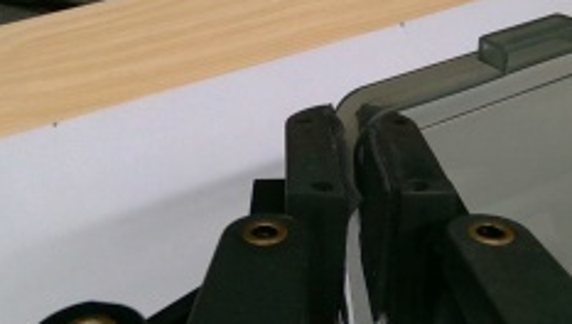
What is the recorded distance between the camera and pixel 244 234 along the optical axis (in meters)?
0.075

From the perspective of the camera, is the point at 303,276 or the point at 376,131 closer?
the point at 303,276

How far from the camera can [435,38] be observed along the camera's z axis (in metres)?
0.309

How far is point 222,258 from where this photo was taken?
70 millimetres

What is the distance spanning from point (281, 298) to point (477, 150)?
0.090 meters

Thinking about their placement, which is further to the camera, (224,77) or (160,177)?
(224,77)

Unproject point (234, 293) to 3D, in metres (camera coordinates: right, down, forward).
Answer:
(-0.006, 0.016, 0.064)

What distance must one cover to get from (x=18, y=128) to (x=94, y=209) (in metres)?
0.081

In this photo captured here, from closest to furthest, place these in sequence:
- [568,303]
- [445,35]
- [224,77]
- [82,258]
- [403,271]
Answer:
[568,303]
[403,271]
[82,258]
[224,77]
[445,35]

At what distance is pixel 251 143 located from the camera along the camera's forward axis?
267 mm

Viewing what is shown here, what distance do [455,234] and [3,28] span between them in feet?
1.081

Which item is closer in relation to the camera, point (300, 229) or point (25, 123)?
point (300, 229)

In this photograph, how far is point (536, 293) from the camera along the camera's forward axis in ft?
0.199

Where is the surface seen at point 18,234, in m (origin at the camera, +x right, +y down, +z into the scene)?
(-0.116, 0.031, 0.238)

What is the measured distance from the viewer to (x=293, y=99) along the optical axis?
0.282 meters

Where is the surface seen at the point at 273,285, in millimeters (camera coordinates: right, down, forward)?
(-1, 15, 65)

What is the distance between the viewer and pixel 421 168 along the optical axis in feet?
0.281

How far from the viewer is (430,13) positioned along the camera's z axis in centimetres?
35.0

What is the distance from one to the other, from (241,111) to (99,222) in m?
0.087

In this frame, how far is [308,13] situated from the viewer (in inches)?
13.51

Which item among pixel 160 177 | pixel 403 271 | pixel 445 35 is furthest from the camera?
pixel 445 35

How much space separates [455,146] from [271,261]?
7.8 cm

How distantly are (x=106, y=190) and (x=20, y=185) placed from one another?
3.9cm
